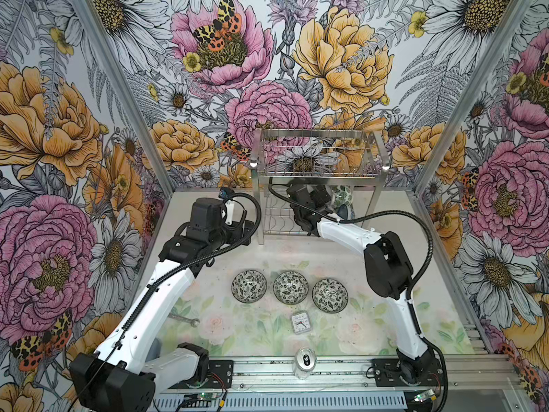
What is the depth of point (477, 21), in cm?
77.2
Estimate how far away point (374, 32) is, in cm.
79.4
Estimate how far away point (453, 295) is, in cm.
93.2
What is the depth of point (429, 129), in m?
1.050
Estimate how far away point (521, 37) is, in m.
0.738
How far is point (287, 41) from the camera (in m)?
0.806
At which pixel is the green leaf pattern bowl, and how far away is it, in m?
(341, 194), 1.141 m
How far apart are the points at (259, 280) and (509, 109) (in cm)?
94.5
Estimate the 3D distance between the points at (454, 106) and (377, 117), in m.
0.281
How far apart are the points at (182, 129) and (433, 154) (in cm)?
104.4
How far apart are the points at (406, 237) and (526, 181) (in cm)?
42.7
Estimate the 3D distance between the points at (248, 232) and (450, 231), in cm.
85.7
